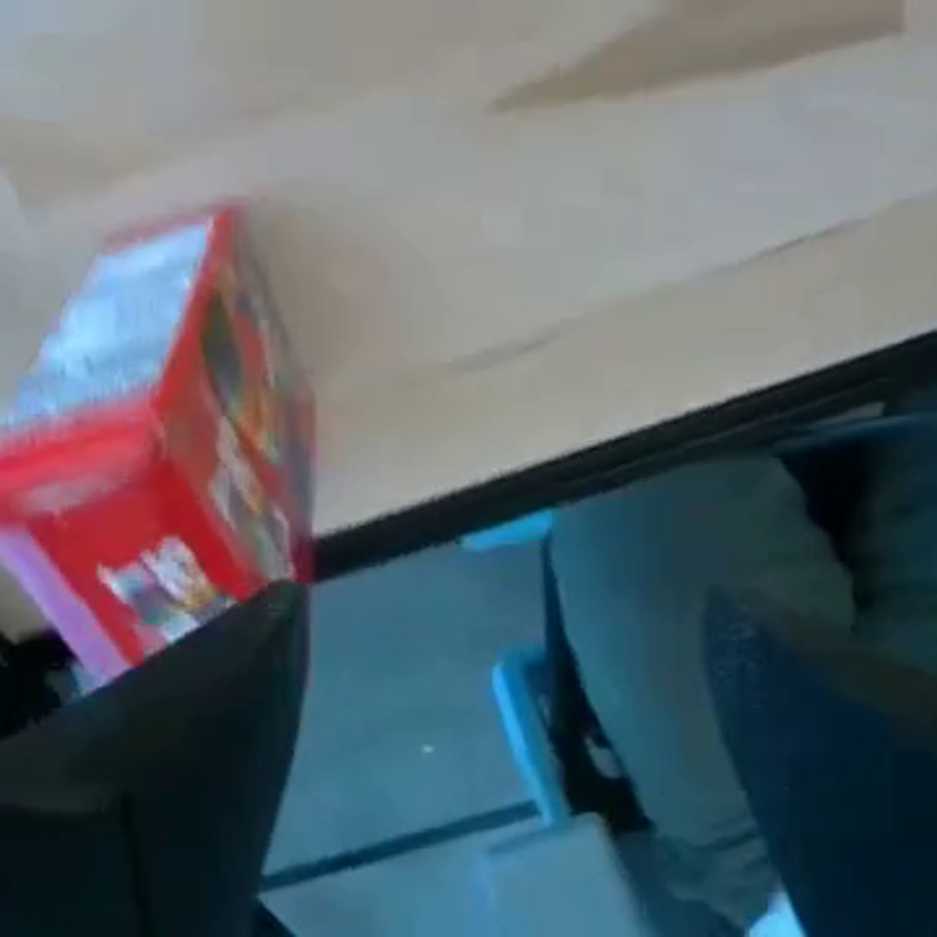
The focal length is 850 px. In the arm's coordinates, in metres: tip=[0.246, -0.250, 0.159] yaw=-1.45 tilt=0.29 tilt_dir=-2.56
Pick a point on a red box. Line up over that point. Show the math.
Red box: pixel (136, 477)
Where the gripper would land: (400, 213)
Error right in the image ≈ -0.057 m
Error up in the image ≈ -0.006 m
Image right, in the arm's axes = (cos(yaw), sin(yaw)) = (cos(-1.45), sin(-1.45)) = (0.121, -0.993)
Image up, in the arm's axes = (-sin(yaw), cos(yaw)) = (0.993, 0.121)
Move = error right * image right + error up * image up = -0.057 * (0.121, -0.993) + (-0.006) * (0.993, 0.121) = (-0.013, 0.056) m
Target = tip + move = (0.246, -0.250) + (-0.013, 0.056) = (0.233, -0.194) m
Distance to move = sqrt((-0.013)^2 + 0.056^2) = 0.057 m
Lined up before the move (within 0.02 m)? 0.057 >= 0.02, so no
